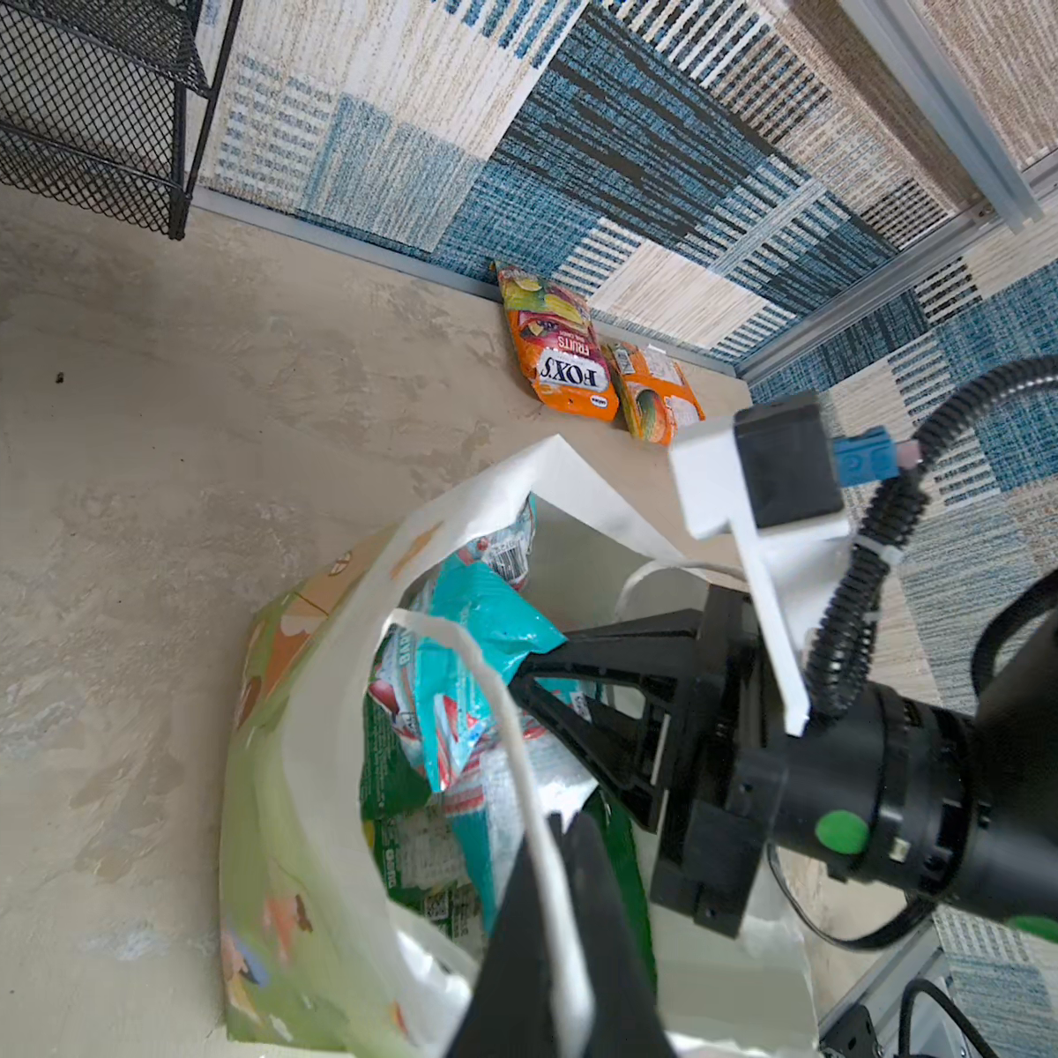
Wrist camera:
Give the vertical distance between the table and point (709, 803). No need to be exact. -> 11in
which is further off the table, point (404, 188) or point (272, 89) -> point (272, 89)
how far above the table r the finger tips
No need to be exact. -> 13in
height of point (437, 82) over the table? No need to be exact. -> 6in
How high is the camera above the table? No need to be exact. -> 16in
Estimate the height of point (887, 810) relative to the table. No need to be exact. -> 12in
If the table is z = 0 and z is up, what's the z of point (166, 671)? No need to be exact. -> 0in
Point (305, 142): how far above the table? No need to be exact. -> 2in
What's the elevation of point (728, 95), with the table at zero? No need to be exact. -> 10in
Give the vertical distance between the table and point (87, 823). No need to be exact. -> 0in
